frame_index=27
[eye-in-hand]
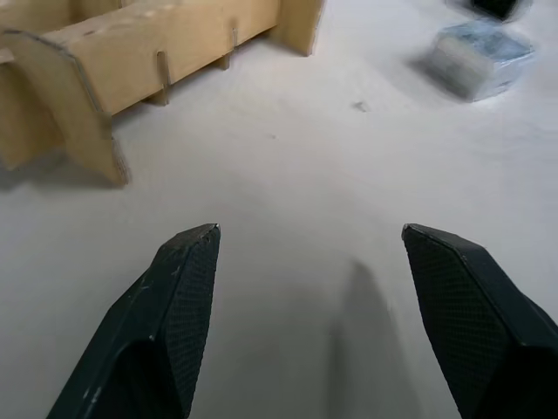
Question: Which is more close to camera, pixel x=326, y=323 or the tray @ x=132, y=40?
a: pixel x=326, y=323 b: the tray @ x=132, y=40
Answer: a

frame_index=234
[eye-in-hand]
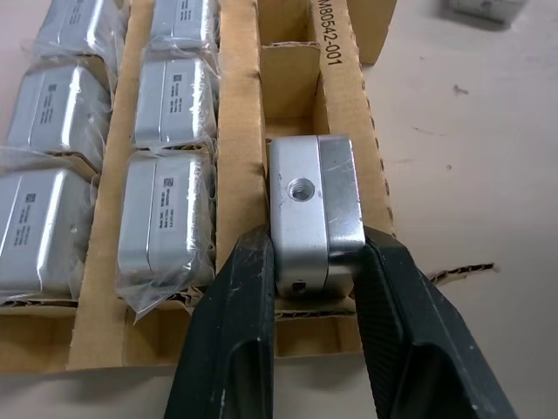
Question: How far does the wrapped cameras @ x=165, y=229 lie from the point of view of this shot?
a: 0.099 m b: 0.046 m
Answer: a

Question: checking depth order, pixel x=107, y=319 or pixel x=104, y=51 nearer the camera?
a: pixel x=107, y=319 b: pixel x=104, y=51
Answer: a

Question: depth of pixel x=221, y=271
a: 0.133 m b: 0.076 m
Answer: b

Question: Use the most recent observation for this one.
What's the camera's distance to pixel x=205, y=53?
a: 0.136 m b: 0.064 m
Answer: a

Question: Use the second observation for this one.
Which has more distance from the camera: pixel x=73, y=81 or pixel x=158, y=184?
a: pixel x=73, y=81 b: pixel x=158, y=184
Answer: a

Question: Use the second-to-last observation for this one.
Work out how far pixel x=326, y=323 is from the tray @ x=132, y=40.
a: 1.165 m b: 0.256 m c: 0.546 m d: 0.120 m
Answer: d

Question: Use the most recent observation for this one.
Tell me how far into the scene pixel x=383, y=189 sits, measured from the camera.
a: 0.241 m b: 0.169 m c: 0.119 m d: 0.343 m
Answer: c

